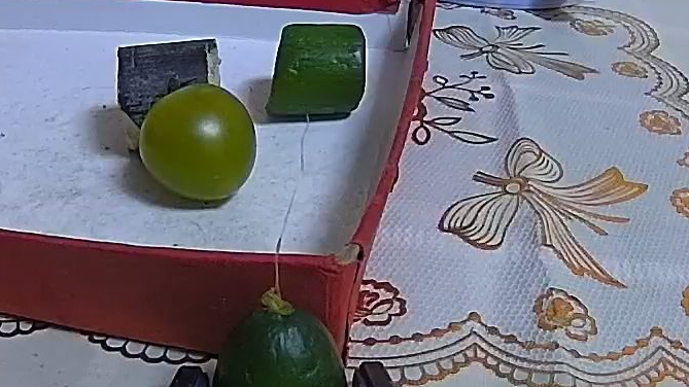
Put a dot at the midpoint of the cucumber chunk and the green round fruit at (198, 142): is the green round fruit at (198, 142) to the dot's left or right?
left
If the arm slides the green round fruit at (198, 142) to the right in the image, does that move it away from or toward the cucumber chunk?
toward
